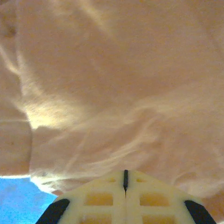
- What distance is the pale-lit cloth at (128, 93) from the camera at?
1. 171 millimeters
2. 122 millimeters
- 2
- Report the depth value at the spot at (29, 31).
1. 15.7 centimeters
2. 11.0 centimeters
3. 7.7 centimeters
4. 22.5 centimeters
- 2
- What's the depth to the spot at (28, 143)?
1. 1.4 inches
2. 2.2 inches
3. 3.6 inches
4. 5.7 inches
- 4
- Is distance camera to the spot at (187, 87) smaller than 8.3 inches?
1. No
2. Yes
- 2
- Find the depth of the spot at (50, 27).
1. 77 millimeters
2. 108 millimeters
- 2
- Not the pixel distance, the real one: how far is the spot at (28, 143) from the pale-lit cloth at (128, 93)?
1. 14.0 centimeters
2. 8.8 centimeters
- 2
